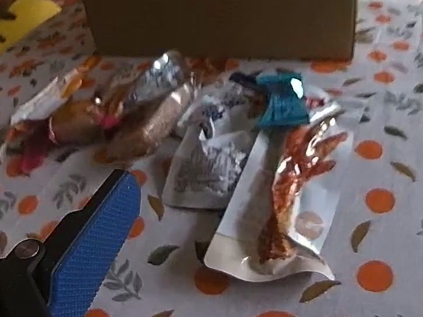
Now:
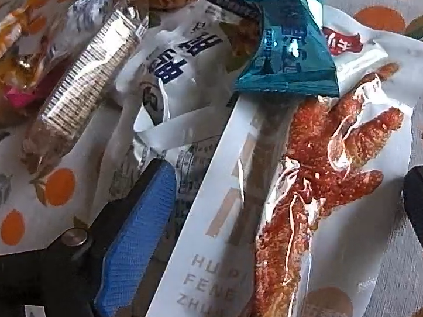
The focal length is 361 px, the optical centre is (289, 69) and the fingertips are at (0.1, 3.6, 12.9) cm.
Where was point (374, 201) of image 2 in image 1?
[331, 174]
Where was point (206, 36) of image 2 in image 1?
[235, 99]
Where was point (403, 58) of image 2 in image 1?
[349, 108]
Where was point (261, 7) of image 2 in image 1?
[267, 86]
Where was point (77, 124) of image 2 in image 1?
[161, 139]
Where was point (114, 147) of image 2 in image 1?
[182, 152]
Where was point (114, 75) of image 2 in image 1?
[180, 115]
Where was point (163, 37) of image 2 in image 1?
[206, 98]
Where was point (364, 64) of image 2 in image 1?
[325, 112]
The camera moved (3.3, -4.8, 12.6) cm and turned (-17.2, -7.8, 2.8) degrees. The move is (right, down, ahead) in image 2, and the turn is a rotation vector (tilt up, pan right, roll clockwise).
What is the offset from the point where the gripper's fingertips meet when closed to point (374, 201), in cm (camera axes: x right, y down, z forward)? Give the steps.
Match in image 1: (331, 174)
Lens distortion: noticeable, but triangulation still works here
Corrected for the turn = (331, 174) rotated by (17.2, 7.8, -2.8) degrees = (382, 61)
Disparity in y = 61 - 201 = -140 px
Pixels from centre = 61 - 69 = -8 px
Depth = (focal length * move down - pixels from centre * move ahead) / disparity = (361 * (-4.8) - (-8) * 12.6) / (-140) = (-1732.8 - (-100.8)) / (-140) = -1632 / (-140) = 11.7 cm
Right of the camera ~ 2.9 cm
Down from the camera ~ 4.5 cm
Offset = (right, down, depth) - fingertips = (2.9, 4.5, 11.7) - (0.1, 3.6, 12.9) = (2.8, 0.9, -1.2) cm
Is that point where the fingertips would close? maybe
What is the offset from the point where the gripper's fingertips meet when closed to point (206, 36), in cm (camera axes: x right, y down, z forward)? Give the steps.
Match in image 1: (235, 99)
Lens distortion: small
Corrected for the turn = (235, 99) rotated by (17.2, 7.8, -2.8) degrees = (283, -9)
Disparity in x = 283 - 206 = 77 px
Pixels from centre = 283 - 289 = -6 px
Depth = (focal length * move right - pixels from centre * move ahead) / disparity = (361 * 3.3 - (-6) * 12.6) / 77 = (1191.3 - (-75.6)) / 77 = 1266.9 / 77 = 16.5 cm
Right of the camera = (x - centre x) * depth / focal length = (206 - 289) * 16.5 / 361 = -3.8 cm
Down from the camera = (y - centre y) * depth / focal length = (36 - 69) * 16.5 / 361 = -1.5 cm
Offset = (right, down, depth) - fingertips = (-3.8, -1.5, 16.5) - (0.1, 3.6, 12.9) = (-3.9, -5.1, 3.6) cm
Is that point where the fingertips would close? no
